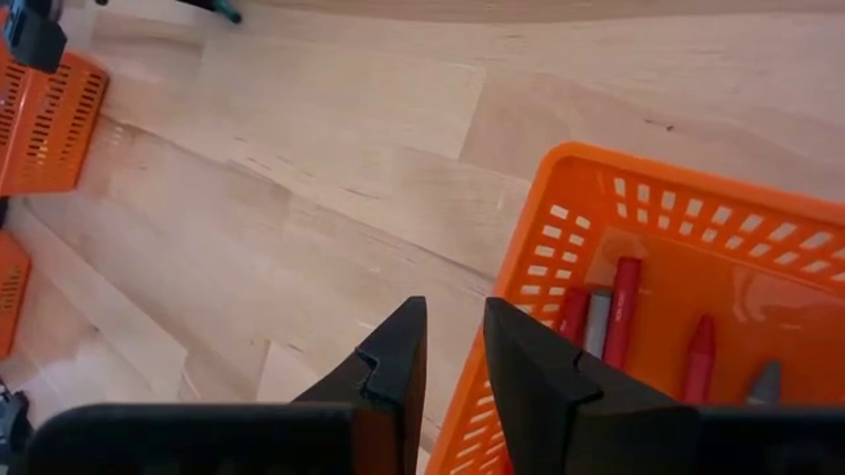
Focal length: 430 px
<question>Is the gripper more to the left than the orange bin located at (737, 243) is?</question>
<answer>Yep</answer>
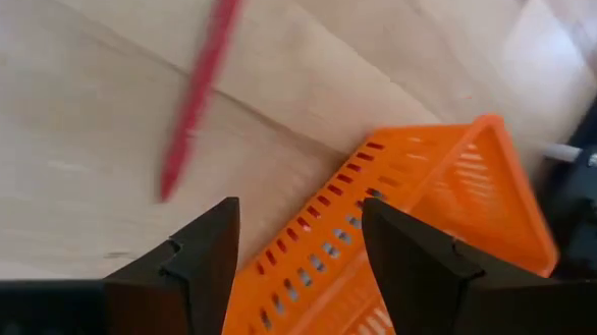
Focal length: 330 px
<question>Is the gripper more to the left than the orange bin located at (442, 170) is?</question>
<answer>Yep</answer>
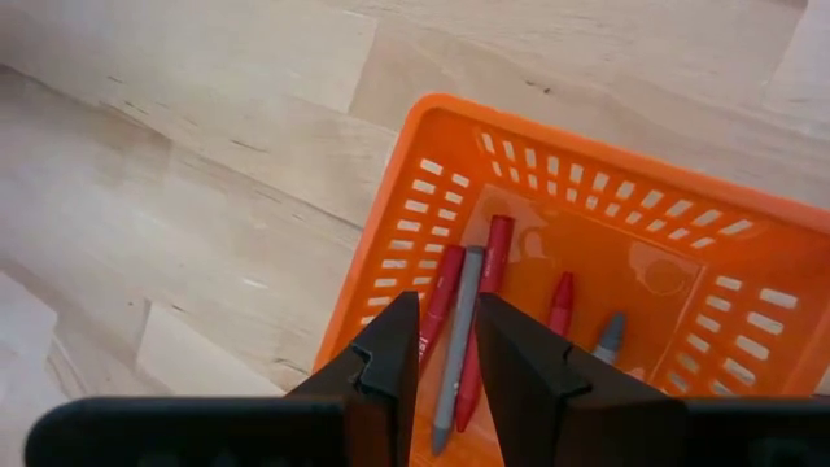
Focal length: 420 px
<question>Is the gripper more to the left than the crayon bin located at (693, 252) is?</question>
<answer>Yep</answer>
